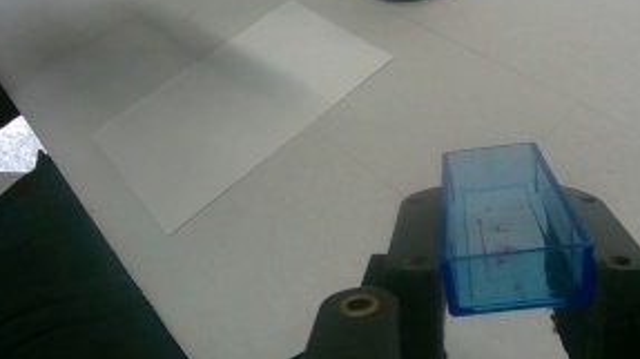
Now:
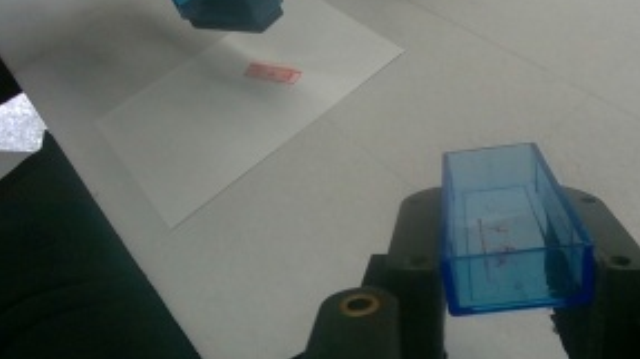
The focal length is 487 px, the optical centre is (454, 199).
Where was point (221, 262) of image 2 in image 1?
[216, 274]
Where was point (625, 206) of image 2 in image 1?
[615, 211]
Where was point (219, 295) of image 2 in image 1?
[214, 307]
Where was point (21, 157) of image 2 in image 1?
[15, 177]
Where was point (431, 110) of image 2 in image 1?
[423, 121]
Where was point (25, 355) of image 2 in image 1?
out of view
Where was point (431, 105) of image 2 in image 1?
[423, 116]
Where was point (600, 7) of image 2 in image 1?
[587, 18]
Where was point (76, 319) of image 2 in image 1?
[71, 335]
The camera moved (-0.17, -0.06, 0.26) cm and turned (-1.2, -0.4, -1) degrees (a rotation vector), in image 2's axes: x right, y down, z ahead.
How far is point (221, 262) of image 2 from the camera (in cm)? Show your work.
Match in image 1: (216, 274)
Lens distortion: small
Without the rotation = (216, 274) rotated by (1.2, 0.4, 1) degrees = (220, 259)
Disparity in y = 259 − 262 = -3 px, too small to triangulate
Depth ≈ 21.0 cm
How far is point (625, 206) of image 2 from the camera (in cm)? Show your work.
Match in image 1: (615, 211)
Lens distortion: small
Without the rotation = (615, 211) rotated by (1.2, 0.4, 1) degrees = (619, 204)
Disparity in x = 619 − 625 = -6 px, too small to triangulate
Depth ≈ 19.5 cm
